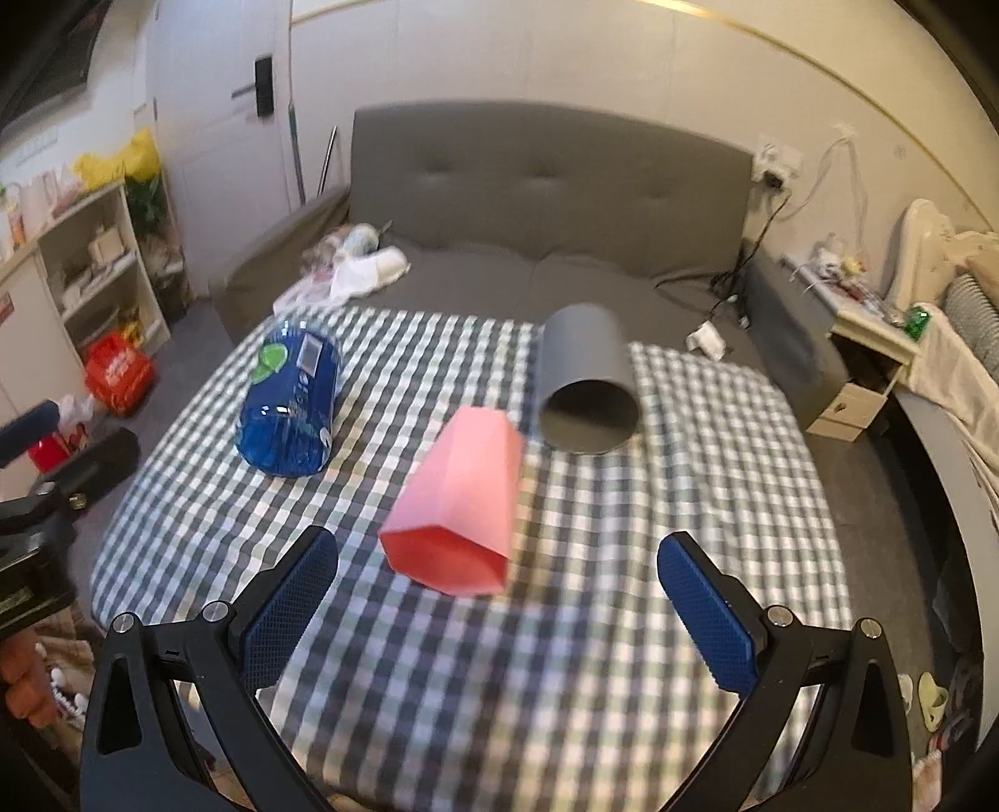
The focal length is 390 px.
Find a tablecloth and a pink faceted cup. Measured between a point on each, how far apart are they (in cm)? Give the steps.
Tablecloth: pixel (500, 688), depth ≈ 16.0 cm
Pink faceted cup: pixel (456, 500), depth ≈ 16.9 cm
Offset across the image ≈ 10.1 cm
Depth offset = 16.9 − 16.0 = 0.9 cm
Distance = √(offset across the image² + depth offset²) = √(10.1² + 0.9²) = 10.1 cm
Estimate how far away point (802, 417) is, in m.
0.632
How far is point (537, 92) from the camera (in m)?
0.788
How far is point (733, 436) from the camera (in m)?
0.289
